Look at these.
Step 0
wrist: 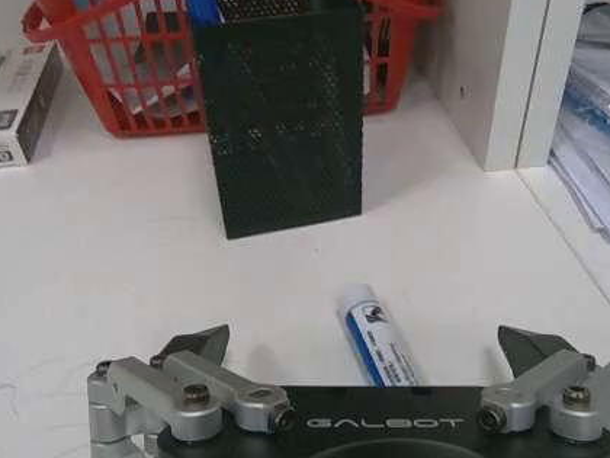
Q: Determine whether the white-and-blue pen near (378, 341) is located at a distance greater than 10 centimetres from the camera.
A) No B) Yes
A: B)
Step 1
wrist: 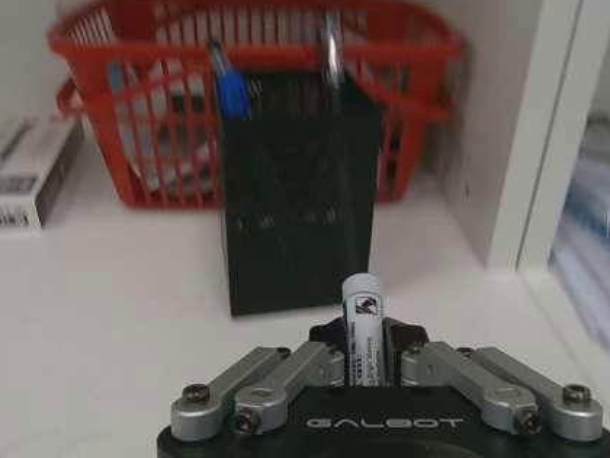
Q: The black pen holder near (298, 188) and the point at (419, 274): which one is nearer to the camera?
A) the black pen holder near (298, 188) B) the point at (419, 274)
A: A)
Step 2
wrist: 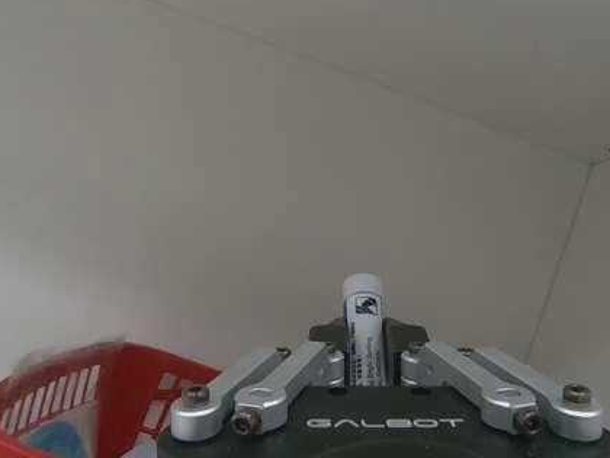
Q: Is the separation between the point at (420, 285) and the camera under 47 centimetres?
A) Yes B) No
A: A)
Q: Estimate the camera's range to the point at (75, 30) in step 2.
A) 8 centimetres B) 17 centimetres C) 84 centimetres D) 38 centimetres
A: D)
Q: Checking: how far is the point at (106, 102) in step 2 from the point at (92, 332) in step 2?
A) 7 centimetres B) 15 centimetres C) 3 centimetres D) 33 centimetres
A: B)
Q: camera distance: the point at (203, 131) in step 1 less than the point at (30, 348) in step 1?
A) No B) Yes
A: A)
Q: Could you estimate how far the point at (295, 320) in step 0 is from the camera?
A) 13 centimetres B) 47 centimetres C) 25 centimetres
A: C)
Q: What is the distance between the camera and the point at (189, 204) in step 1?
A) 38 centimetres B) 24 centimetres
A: A)
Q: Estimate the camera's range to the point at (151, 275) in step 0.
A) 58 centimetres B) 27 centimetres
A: B)
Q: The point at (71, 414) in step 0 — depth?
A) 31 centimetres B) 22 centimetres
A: B)
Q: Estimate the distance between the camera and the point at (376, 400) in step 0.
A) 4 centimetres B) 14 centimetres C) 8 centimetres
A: B)
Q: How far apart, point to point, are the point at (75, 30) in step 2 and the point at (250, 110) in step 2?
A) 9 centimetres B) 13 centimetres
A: B)
